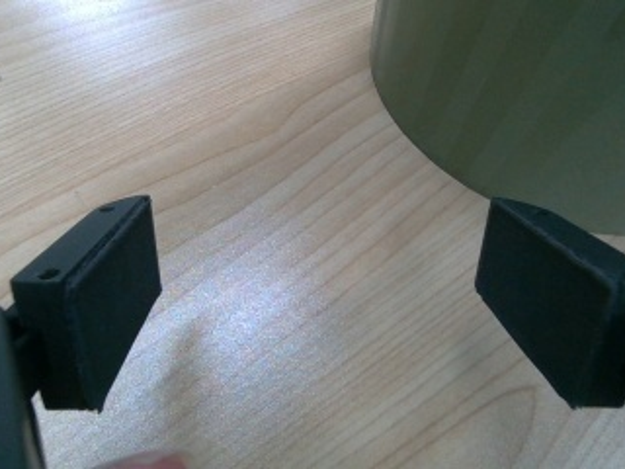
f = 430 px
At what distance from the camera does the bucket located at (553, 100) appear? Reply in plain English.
Looking through the camera, the bucket located at (553, 100) is about 4.6 inches away.
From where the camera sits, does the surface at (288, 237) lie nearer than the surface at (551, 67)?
No
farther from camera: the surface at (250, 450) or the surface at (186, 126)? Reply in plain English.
When the surface at (250, 450) and the surface at (186, 126) are compared by camera distance, the farther is the surface at (186, 126).
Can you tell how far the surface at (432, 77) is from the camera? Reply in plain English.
The surface at (432, 77) is at a depth of 5.5 inches.
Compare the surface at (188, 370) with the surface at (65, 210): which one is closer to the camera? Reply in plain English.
Of the surface at (188, 370) and the surface at (65, 210), nearest the camera position is the surface at (188, 370).
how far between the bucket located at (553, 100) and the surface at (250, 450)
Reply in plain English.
The direct distance between the bucket located at (553, 100) and the surface at (250, 450) works out to 4.8 inches.
